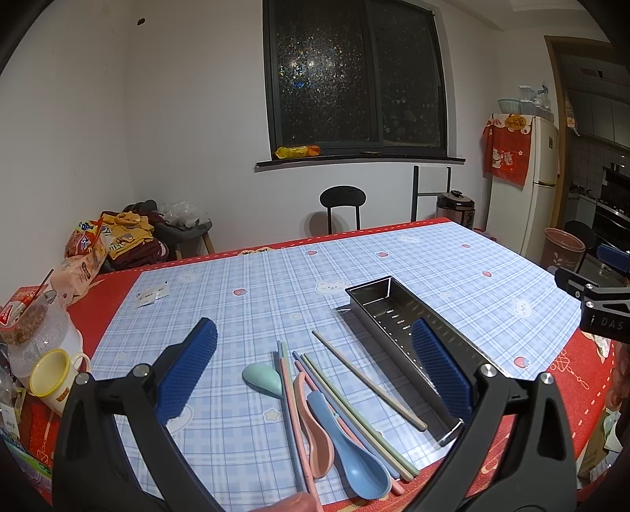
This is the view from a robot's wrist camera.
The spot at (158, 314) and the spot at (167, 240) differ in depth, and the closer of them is the spot at (158, 314).
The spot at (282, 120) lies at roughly 1.289 m from the camera.
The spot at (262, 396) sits 0.263 m from the camera.
